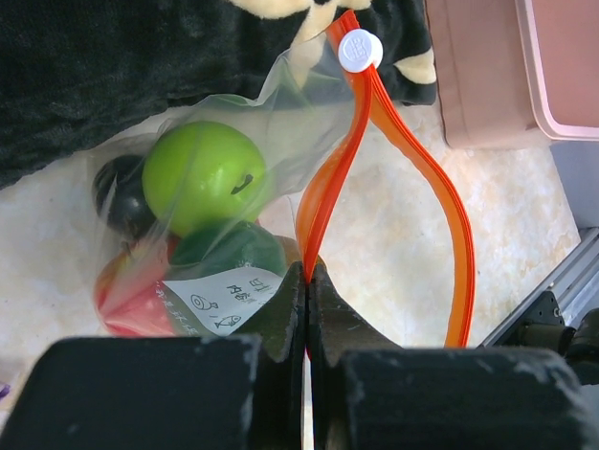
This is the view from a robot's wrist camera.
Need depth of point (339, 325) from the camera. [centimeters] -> 8.7
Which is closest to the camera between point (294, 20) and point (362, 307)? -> point (294, 20)
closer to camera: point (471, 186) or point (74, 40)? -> point (74, 40)
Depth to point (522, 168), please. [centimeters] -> 59.2
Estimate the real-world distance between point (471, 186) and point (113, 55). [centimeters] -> 47.8
